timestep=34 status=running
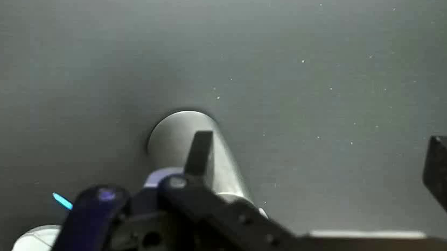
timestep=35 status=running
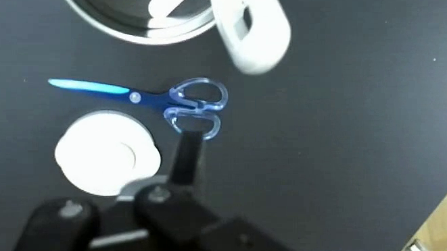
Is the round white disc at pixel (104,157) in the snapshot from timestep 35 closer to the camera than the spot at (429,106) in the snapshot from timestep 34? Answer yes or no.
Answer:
yes
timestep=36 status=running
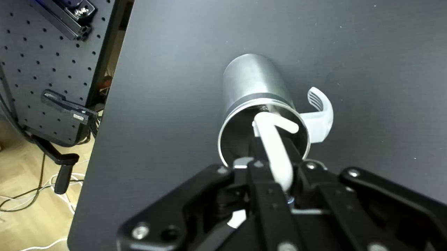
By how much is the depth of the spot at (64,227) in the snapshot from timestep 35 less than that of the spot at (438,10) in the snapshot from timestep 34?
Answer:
428 mm
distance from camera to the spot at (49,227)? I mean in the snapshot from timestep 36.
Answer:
about 1562 mm
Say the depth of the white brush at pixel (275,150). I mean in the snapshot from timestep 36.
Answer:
about 148 mm
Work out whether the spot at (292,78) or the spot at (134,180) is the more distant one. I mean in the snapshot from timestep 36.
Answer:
the spot at (134,180)
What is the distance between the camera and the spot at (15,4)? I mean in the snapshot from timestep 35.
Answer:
about 418 mm
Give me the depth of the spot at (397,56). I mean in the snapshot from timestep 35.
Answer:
about 491 mm
